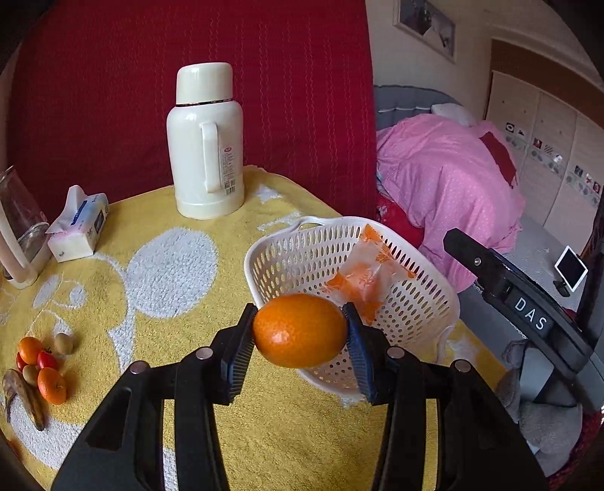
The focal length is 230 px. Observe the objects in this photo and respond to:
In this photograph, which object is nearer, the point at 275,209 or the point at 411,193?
the point at 275,209

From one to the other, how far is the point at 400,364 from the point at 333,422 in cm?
13.1

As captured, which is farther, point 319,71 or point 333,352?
point 319,71

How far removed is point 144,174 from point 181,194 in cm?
52.4

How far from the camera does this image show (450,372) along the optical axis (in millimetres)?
62

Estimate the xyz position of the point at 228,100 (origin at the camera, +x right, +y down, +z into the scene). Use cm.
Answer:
(-10.4, -21.6, 27.6)

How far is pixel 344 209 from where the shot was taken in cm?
111.1

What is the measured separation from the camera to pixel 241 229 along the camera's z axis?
32.8 cm

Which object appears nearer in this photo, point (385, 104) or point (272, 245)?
point (272, 245)

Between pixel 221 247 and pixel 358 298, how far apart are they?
18.6cm

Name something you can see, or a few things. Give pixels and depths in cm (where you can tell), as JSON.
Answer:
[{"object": "browned banana", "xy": [25, 399]}, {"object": "round desk", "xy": [170, 314], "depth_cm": 21.4}, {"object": "soft tissue pack", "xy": [77, 227]}, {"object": "white perforated plastic basket", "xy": [287, 249], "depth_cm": 22.8}, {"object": "tall cream flask", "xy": [204, 140], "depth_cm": 24.7}, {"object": "glass kettle", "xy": [19, 230]}]

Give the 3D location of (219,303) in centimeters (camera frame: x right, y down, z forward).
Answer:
(-8.6, 5.8, 23.4)

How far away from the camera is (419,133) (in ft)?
3.751

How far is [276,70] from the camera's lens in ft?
2.352

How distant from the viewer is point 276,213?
14.80 inches

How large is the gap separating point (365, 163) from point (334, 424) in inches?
44.51

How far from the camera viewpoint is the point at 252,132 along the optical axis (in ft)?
2.600

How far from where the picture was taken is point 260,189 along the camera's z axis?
1.402 ft
